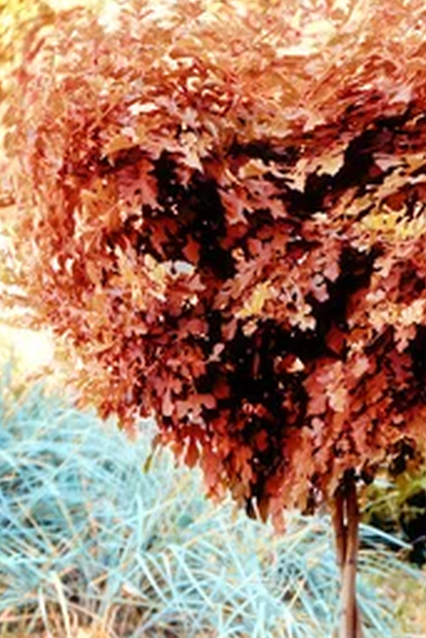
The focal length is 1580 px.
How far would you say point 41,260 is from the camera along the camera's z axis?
2.96 m

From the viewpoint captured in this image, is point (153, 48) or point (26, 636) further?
point (26, 636)

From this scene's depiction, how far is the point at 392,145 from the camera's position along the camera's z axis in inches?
108

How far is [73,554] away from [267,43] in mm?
3382

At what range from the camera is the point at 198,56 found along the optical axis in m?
2.77

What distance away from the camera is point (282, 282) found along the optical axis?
8.84 feet

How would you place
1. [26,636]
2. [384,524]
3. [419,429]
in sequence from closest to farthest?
[419,429], [26,636], [384,524]

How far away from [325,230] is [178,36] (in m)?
0.43

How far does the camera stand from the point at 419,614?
20.1ft

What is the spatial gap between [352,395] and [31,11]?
648 inches

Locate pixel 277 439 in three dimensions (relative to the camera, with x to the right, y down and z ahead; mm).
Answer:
(120, 225, 2929)

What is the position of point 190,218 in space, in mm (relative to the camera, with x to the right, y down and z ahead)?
(-39, -179, 2836)

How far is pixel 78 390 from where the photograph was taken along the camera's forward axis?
3.04m

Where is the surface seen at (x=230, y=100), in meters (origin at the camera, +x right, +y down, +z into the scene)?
(0.03, -0.38, 2.78)

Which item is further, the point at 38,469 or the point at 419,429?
the point at 38,469

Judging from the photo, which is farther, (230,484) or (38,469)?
(38,469)

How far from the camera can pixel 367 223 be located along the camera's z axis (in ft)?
8.66

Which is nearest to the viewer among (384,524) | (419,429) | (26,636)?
(419,429)

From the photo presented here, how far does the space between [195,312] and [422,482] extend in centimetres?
390

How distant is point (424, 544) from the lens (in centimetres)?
708

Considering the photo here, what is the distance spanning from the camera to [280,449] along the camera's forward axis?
9.64ft

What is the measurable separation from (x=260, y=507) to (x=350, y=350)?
1.43ft

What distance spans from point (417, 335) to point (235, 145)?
0.46 m
